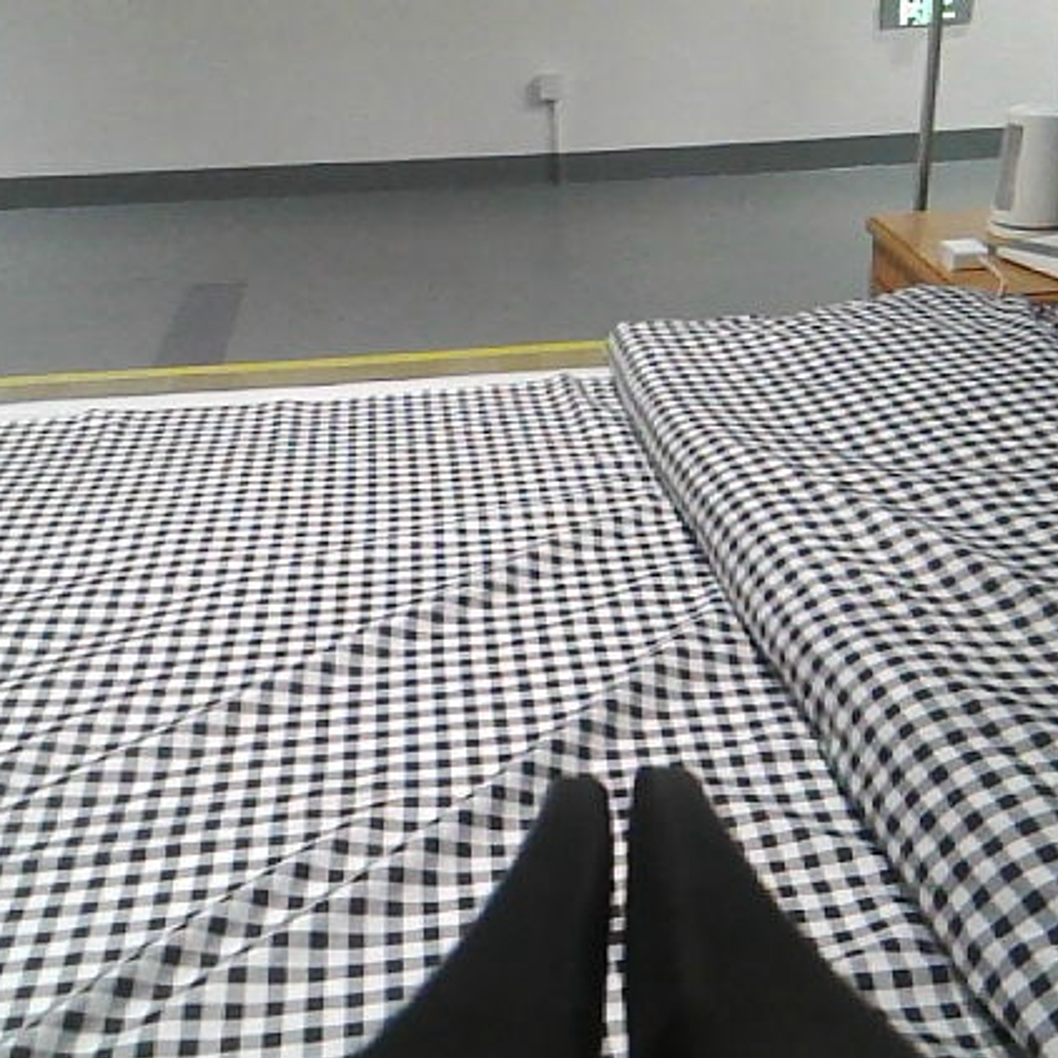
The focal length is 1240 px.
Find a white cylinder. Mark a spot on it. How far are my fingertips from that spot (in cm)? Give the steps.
Where the fingertips would meet: at (629, 856), depth ≈ 12.0 cm
White cylinder: at (1036, 189), depth ≈ 195.5 cm
Ahead = object depth − fingertip depth = 195.5 − 12.0 = 183.5 cm
Right of the fingertips ≈ 64.0 cm
Down from the fingertips ≈ -58.8 cm
Distance = √(ahead² + right² + down²) = √(183.5² + 64.0² + (-58.8)²) = 203.0 cm
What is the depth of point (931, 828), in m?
0.686
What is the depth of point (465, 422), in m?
1.371
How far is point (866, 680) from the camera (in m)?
0.786
